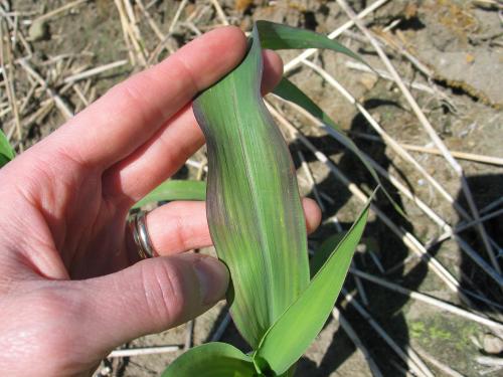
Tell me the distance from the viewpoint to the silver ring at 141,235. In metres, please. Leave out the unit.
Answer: 0.311
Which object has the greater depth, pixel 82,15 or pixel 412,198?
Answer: pixel 82,15
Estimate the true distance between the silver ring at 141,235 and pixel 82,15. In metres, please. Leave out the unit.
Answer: 0.145
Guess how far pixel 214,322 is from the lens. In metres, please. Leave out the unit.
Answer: 0.323
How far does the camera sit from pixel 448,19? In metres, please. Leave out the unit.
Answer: 0.351
